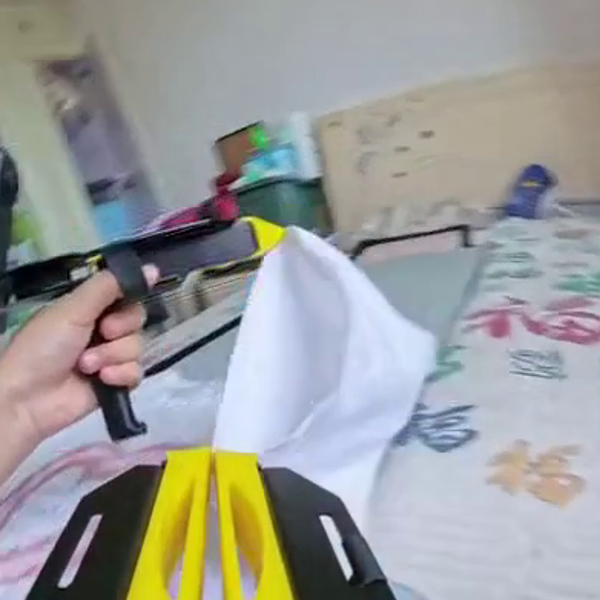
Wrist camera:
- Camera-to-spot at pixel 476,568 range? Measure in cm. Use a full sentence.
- From where the picture was taken, the spot at pixel 476,568 is about 26.0 cm away.
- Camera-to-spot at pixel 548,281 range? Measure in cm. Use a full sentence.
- From where the picture was taken, the spot at pixel 548,281 is about 97.5 cm away.
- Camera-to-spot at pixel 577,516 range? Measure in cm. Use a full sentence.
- From where the picture was taken, the spot at pixel 577,516 is about 28.3 cm away.
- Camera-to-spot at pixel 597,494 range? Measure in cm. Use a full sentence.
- From where the picture was taken, the spot at pixel 597,494 is about 30.0 cm away.
